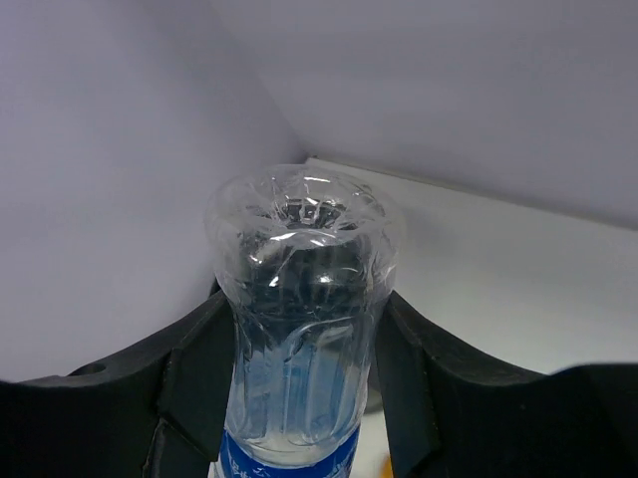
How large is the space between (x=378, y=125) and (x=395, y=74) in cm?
12.4

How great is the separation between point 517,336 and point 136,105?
2.090 feet

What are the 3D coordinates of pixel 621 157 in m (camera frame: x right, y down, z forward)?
(0.350, -0.098, 0.453)

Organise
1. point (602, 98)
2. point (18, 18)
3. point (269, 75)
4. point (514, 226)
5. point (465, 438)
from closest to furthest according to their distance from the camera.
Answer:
point (465, 438) → point (602, 98) → point (18, 18) → point (514, 226) → point (269, 75)

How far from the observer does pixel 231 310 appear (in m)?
0.128

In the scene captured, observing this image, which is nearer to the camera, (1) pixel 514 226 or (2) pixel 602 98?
(2) pixel 602 98

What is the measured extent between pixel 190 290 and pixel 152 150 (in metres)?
0.281

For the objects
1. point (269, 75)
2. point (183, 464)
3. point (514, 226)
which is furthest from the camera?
point (269, 75)

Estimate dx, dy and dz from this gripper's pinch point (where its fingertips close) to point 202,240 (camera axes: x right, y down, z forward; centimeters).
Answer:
(-22.3, -2.2, 61.3)

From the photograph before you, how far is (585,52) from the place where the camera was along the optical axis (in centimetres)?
38.1

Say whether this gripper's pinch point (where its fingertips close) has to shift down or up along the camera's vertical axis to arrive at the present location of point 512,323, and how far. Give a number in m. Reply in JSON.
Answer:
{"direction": "down", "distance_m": 0.089}

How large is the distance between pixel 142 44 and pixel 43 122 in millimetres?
180

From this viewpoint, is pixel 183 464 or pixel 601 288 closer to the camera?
pixel 183 464

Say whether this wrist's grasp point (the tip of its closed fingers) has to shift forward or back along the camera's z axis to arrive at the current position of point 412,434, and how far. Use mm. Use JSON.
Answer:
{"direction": "back", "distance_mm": 64}

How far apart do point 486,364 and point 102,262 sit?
0.673m

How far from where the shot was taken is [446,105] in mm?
543

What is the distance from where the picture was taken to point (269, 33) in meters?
0.621

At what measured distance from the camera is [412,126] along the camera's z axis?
0.621 meters

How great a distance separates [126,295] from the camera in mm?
675

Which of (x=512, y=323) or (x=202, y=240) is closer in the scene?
(x=512, y=323)

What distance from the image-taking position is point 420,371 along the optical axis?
78mm

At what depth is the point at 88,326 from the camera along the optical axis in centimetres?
64.2

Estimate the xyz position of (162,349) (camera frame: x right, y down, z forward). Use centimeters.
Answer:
(-3.5, 2.4, 8.6)

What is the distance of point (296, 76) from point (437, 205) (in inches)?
12.96

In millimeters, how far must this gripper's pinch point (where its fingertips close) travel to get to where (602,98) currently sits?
432

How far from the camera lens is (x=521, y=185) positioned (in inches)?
23.11

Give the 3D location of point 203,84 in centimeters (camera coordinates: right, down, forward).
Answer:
(-19.9, -26.9, 66.7)
